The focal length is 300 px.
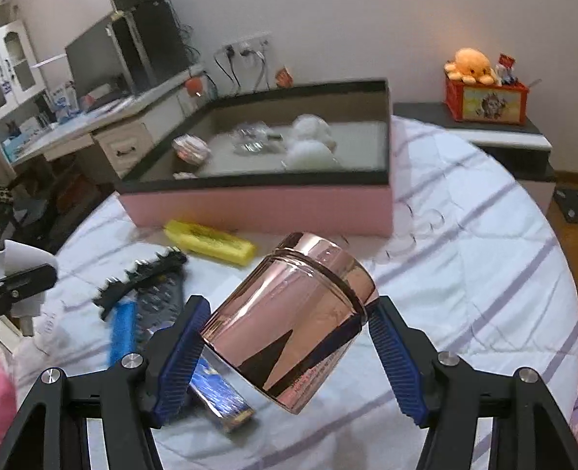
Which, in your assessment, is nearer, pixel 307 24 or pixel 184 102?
pixel 307 24

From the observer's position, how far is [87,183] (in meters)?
2.069

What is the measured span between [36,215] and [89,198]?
2.531 feet

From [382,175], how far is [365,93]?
8.95 inches

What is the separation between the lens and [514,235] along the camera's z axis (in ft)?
0.620

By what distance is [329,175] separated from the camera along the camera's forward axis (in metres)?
0.207

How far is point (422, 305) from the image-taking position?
17.4 centimetres

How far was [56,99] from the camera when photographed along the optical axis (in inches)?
60.81

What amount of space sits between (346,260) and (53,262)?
19.8cm

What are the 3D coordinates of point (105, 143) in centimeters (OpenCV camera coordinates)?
(-76.7, -37.6, 104.4)

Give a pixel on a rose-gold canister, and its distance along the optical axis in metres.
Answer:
(294, 325), 0.092 metres

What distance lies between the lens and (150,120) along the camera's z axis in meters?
0.988

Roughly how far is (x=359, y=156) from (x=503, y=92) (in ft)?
3.209

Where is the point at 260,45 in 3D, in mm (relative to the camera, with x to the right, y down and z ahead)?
(-127, -846, 1142)

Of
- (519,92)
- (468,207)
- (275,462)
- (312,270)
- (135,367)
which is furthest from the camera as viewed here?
(519,92)

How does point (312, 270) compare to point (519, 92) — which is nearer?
point (312, 270)

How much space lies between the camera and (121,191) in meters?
0.288

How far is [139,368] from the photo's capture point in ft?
0.234
